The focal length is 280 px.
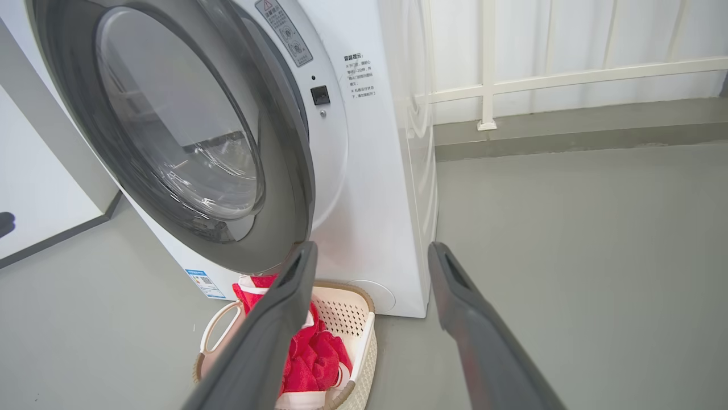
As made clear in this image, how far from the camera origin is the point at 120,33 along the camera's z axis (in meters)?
0.373

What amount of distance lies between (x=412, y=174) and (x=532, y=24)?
1.073 metres

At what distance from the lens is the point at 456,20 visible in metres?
1.097

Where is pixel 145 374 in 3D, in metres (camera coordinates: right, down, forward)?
(-0.540, 0.371, 0.684)

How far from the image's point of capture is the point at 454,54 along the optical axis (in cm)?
117.1

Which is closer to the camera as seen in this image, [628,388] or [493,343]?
[493,343]

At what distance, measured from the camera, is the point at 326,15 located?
0.999ft

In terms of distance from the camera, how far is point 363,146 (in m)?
0.388

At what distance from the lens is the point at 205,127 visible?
461 mm

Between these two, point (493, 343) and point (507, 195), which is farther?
point (507, 195)

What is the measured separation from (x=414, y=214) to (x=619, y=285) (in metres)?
0.506

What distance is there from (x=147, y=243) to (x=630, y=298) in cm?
171.4

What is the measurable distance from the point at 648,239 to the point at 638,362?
0.365 metres

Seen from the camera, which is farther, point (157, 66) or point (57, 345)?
point (57, 345)

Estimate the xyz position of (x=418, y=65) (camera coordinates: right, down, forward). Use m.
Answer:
(0.109, -0.305, 0.520)

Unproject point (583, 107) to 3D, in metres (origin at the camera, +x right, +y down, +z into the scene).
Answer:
(0.988, -0.530, 1.189)

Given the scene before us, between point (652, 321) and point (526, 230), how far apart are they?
34.0 cm

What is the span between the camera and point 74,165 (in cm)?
152.3

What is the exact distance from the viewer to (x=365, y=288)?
0.581 m

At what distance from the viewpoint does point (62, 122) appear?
1.473 meters

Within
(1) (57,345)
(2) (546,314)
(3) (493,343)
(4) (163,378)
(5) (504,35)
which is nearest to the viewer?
(3) (493,343)

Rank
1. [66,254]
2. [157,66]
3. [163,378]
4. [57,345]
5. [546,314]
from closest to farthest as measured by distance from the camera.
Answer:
[157,66] < [546,314] < [163,378] < [57,345] < [66,254]

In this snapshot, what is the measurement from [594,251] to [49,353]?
62.88 inches
